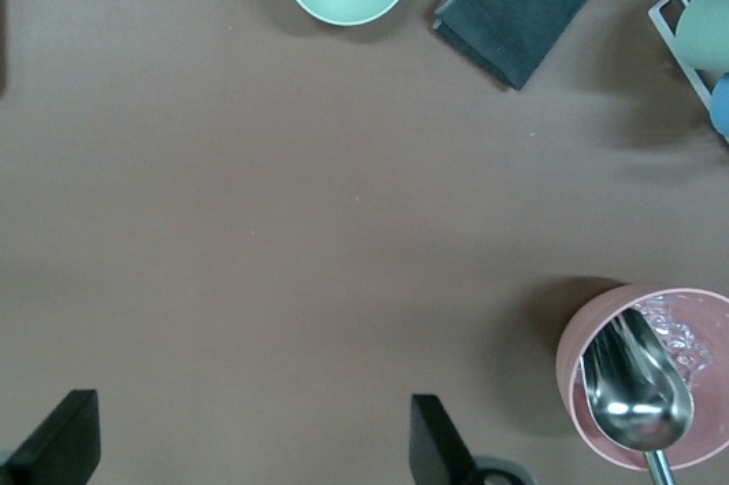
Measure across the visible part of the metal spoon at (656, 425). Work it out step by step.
Physical span ≈ 7.9 cm
Edges: (622, 446), (692, 404)
Span in pixels = √((692 − 622)² + (446 − 404)²) = 82 px
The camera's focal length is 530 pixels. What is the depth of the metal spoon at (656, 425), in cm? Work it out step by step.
Depth = focal length × physical span ÷ span in pixels = 530 × 7.9 ÷ 82 = 51.1 cm
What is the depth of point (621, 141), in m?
0.551
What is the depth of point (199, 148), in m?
0.550
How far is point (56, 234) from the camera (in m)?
0.567
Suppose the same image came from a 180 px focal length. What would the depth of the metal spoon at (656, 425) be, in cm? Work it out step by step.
Depth = focal length × physical span ÷ span in pixels = 180 × 7.9 ÷ 82 = 17.3 cm
